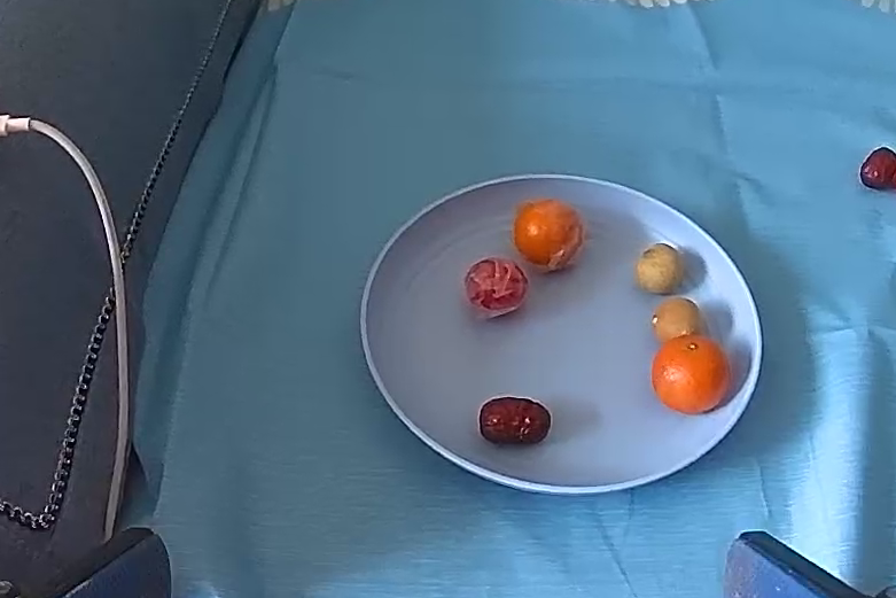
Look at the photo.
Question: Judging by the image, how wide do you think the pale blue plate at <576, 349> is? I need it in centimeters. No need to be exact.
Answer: 20 cm

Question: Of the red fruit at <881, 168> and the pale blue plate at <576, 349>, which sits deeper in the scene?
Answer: the red fruit

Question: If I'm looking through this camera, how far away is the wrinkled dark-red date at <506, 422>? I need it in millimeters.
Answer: 389 mm

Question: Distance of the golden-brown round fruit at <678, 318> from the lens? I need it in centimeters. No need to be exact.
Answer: 42 cm

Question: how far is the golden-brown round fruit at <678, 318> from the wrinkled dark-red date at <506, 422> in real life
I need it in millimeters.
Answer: 107 mm

